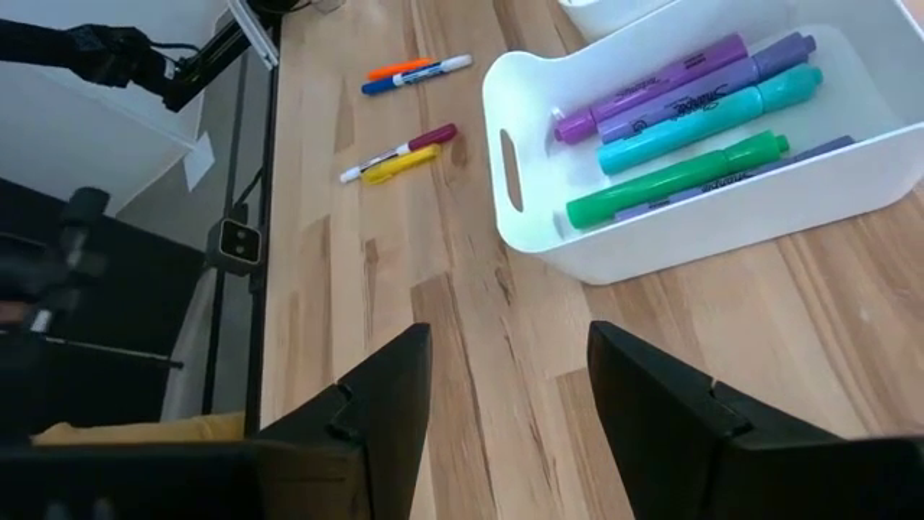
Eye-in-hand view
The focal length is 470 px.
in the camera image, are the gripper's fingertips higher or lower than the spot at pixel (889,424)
Higher.
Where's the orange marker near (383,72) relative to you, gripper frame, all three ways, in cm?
left by 10.1, up by 6.6 and forward by 41.9
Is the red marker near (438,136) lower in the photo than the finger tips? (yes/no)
No.
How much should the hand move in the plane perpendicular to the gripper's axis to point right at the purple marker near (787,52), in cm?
right by 16.1 and up by 7.2
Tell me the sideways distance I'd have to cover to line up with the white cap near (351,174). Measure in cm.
left by 12.7
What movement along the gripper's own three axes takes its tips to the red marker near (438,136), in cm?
left by 3.9, up by 1.3 and forward by 31.7
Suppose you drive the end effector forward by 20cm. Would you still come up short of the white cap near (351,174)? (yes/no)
Yes.
